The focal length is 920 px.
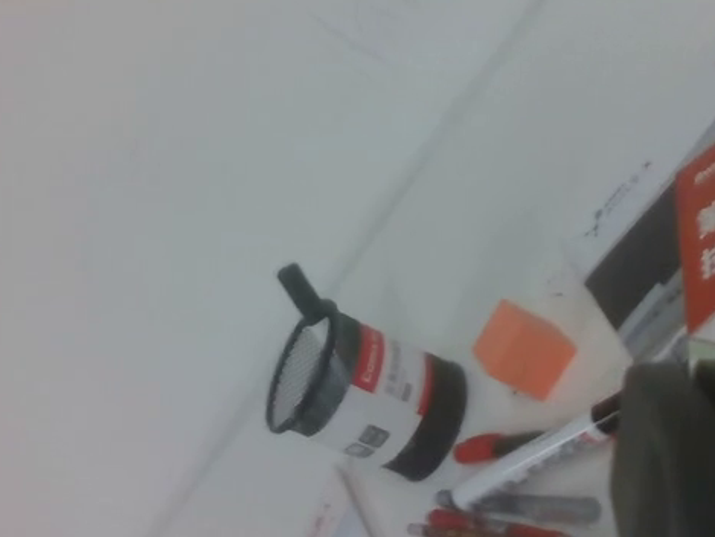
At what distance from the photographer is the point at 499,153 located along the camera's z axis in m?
0.707

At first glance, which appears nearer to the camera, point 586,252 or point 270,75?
point 586,252

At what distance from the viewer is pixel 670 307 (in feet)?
1.417

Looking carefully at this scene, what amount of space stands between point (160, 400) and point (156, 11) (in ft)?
1.388

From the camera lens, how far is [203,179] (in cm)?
85.0

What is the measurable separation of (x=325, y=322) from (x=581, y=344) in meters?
0.171

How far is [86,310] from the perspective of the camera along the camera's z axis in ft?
2.991

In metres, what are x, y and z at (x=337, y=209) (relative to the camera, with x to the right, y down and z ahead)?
(-0.019, -0.057, 0.882)

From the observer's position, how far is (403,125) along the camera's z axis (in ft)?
2.740

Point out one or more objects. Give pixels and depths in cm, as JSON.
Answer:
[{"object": "holder", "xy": [366, 379], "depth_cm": 55.7}, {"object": "pens", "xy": [525, 531], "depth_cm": 45.5}]

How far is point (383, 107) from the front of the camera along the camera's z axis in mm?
825

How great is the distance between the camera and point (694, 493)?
0.084 m

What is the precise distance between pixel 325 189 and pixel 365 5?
178mm

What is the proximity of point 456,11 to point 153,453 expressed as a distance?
0.578 meters

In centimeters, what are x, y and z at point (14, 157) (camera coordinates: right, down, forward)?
(-30.5, -9.9, 81.6)

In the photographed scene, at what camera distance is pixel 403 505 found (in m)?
0.595

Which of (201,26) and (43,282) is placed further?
(43,282)

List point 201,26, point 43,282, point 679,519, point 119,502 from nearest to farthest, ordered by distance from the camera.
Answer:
point 679,519 < point 201,26 < point 43,282 < point 119,502
